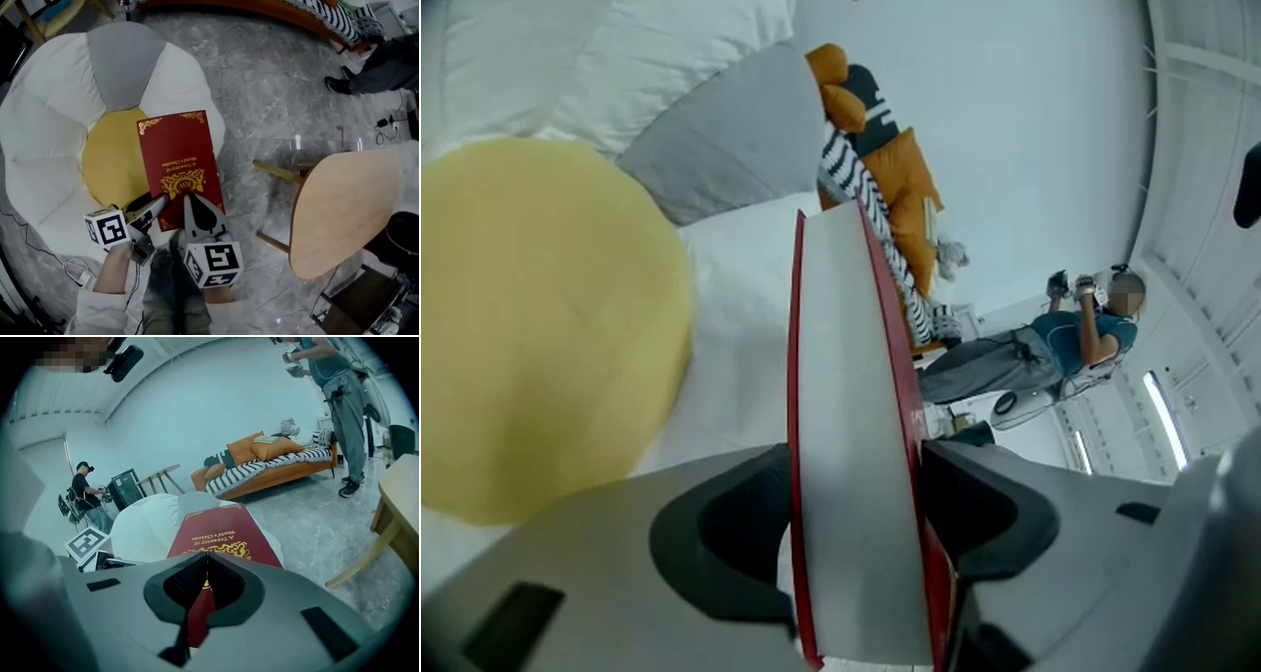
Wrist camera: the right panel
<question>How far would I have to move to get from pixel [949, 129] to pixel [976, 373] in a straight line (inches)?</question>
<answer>56 in</answer>
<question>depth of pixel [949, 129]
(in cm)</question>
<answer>104 cm</answer>
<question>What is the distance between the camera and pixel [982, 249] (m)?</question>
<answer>1.70 m</answer>
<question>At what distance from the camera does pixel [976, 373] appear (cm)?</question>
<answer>110 cm</answer>
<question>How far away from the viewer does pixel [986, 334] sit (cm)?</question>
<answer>206 cm</answer>
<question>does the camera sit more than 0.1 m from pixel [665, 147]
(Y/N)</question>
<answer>Y</answer>
